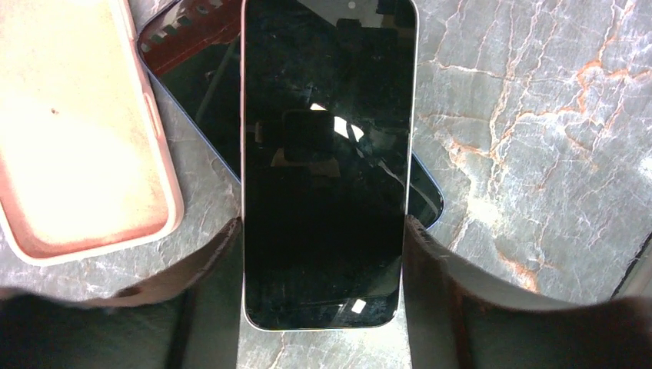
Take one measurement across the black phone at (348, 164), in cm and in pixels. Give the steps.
Actual size ≈ 6.8 cm
Edge pixels: (243, 164), (409, 164)
Size in the image = 409 − 243 = 166 px
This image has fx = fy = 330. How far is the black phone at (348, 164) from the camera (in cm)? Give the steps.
Depth = focal length × actual size / size in the image = 330 × 6.8 / 166 = 13.5 cm
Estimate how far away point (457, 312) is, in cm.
7.7
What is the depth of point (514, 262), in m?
0.17
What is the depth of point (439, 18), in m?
0.15
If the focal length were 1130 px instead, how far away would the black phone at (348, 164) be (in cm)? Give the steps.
Depth = focal length × actual size / size in the image = 1130 × 6.8 / 166 = 46.3 cm
